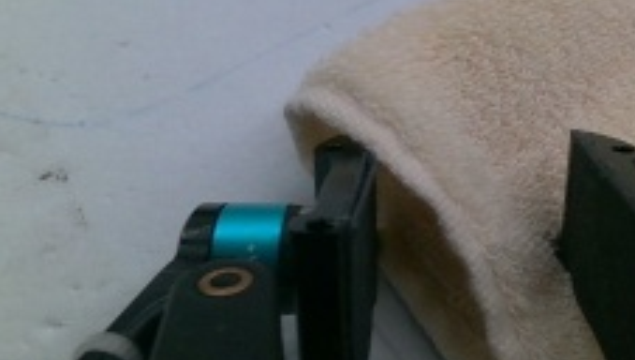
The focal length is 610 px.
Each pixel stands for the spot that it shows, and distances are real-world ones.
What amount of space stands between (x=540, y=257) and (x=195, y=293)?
0.052 m

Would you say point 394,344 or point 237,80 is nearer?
point 394,344

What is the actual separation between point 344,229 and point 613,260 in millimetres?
36

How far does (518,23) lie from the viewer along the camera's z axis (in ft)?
0.404

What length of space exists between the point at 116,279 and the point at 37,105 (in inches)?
1.67

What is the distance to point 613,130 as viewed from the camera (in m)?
0.107

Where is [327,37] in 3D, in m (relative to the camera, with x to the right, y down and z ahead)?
(0.003, -0.032, 0.137)

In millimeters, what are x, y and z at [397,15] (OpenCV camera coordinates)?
(17, -34, 125)

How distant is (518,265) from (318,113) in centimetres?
4.0

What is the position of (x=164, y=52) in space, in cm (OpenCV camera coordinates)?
(-3.2, -2.7, 13.6)

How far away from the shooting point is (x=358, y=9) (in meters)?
0.141

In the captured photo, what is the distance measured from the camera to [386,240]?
0.310 feet

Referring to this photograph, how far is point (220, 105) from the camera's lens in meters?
0.128

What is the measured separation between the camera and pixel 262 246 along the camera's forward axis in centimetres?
8.0

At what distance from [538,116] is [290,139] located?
0.047 metres

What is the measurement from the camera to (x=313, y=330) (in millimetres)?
74

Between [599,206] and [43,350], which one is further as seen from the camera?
[43,350]

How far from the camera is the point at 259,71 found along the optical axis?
0.435 feet

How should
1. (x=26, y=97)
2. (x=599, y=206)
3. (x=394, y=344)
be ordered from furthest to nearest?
1. (x=26, y=97)
2. (x=394, y=344)
3. (x=599, y=206)

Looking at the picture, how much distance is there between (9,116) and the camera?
128mm

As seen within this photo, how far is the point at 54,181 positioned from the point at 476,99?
7.9cm

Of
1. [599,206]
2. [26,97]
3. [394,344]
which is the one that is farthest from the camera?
[26,97]
